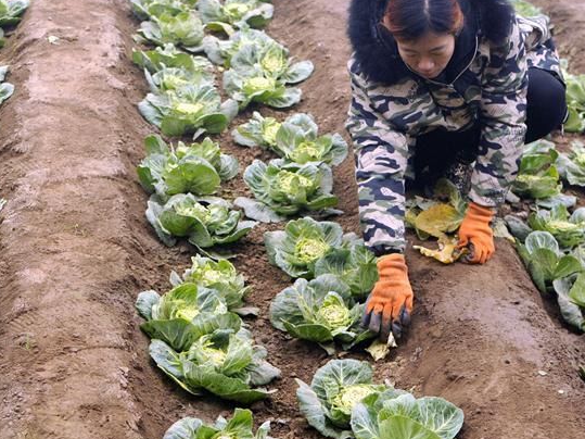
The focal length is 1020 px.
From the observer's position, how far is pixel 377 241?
4.43 meters

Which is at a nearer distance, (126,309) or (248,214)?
(126,309)

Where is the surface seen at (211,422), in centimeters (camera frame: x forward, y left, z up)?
(406, 33, -81)

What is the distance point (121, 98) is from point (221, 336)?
2.20 m

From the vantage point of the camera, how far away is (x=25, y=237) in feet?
15.5

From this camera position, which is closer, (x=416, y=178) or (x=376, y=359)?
(x=376, y=359)

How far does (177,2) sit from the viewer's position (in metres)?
7.23

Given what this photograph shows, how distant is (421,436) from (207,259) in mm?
1444

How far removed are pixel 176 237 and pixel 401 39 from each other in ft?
5.25

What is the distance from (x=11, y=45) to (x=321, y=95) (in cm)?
206

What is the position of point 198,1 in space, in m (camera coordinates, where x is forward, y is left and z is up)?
(7.30, 0.68, 1.57)

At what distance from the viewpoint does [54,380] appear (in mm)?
3899

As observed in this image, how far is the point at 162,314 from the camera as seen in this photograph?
4386mm

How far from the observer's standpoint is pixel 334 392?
13.7 ft

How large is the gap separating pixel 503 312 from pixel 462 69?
1073 millimetres

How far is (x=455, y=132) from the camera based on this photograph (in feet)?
16.2

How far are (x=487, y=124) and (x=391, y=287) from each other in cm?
89

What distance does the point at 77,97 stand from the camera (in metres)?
5.79

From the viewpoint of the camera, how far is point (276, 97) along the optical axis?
6.33 m

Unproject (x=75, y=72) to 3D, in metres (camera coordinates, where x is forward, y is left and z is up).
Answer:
(6.05, 1.31, 0.89)
